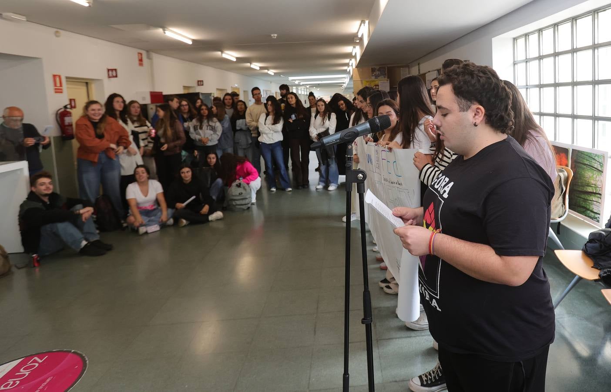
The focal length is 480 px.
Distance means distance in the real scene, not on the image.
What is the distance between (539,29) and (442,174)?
5031 mm

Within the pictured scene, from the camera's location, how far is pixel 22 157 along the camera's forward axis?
5793 mm

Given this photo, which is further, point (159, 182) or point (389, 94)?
point (159, 182)

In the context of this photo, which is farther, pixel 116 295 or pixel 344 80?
pixel 344 80

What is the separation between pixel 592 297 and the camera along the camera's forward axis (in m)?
3.38

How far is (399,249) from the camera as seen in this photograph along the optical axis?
310 centimetres

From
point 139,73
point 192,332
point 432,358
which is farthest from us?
point 139,73

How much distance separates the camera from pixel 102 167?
661cm

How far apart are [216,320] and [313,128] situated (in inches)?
217

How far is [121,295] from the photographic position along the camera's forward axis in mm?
4105

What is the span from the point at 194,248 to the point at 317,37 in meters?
6.48

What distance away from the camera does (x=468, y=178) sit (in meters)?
1.31

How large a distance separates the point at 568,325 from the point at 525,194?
2268 mm

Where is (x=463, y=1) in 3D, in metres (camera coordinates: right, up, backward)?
(1.69, 2.09, -5.09)

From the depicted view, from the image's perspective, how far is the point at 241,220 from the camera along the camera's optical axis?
659 cm

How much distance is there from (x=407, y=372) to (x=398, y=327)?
538mm

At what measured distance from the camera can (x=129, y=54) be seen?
394 inches

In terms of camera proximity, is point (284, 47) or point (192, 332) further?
point (284, 47)

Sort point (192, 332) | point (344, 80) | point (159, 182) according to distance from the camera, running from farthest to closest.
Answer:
point (344, 80)
point (159, 182)
point (192, 332)

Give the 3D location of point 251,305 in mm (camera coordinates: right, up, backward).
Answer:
(-418, -847, -3693)

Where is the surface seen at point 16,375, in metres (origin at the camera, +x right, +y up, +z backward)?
(-1.78, -1.10, -2.93)

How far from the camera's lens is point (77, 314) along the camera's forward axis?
3770 mm

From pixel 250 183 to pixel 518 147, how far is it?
6.26 m
